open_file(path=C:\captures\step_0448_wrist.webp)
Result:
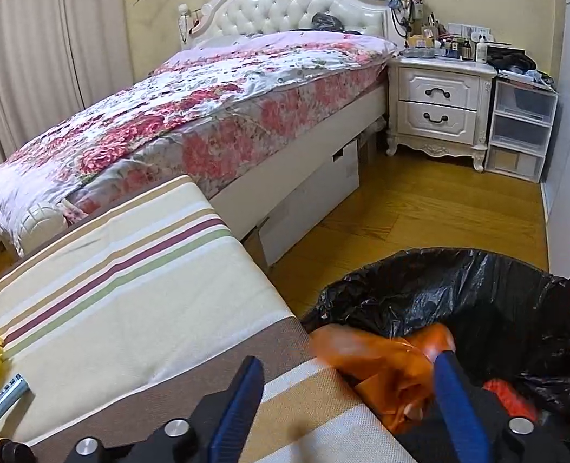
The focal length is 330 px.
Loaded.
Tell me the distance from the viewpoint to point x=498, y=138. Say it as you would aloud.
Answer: one hundred thirty-nine centimetres
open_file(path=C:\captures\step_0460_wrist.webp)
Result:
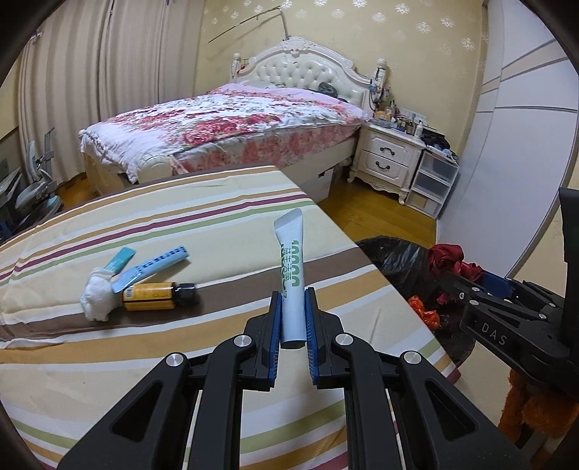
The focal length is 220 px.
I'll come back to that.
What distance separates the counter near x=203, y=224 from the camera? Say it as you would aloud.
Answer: twenty-six centimetres
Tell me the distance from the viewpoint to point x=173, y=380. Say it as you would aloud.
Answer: five centimetres
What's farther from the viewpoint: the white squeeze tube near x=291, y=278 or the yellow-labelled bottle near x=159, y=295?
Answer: the yellow-labelled bottle
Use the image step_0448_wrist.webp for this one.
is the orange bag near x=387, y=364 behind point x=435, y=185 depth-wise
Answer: no
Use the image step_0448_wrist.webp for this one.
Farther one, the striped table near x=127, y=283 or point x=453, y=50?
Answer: point x=453, y=50
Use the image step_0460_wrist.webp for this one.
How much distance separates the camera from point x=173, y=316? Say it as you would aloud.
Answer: seventeen centimetres
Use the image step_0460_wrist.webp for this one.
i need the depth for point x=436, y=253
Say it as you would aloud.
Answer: seventeen centimetres
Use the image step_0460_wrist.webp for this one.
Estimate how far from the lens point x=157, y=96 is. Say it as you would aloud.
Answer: one hundred ninety-six centimetres
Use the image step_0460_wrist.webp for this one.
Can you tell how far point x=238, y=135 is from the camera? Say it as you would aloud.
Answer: sixty-six centimetres
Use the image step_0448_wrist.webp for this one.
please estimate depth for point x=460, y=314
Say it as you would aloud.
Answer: twenty-seven centimetres
